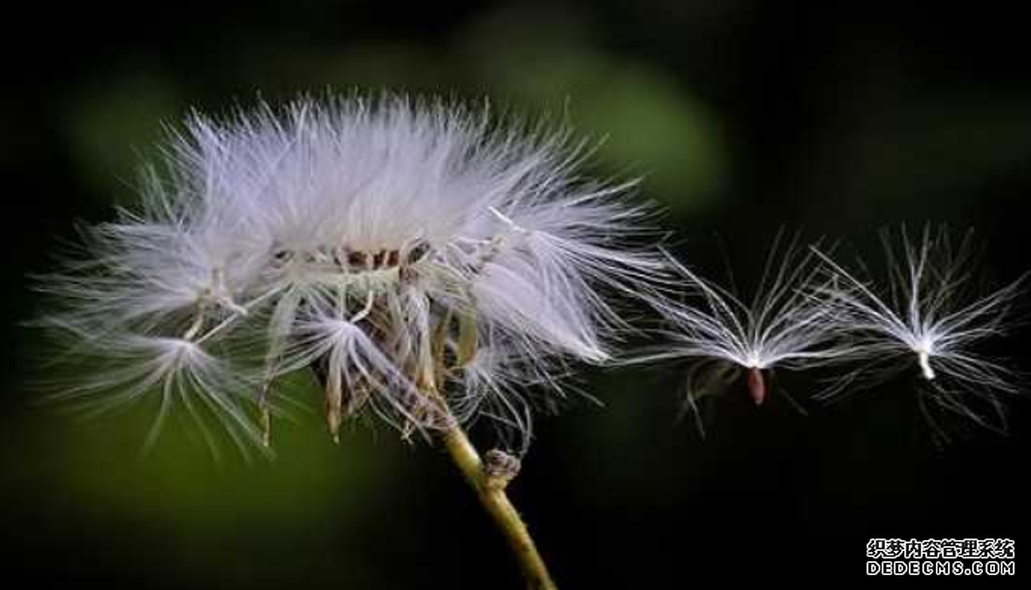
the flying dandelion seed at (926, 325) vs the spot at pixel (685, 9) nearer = The flying dandelion seed at (926, 325)
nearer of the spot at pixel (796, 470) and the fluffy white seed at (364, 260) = The fluffy white seed at (364, 260)
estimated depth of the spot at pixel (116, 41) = 7.0 inches
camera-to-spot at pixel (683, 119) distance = 6.9 inches
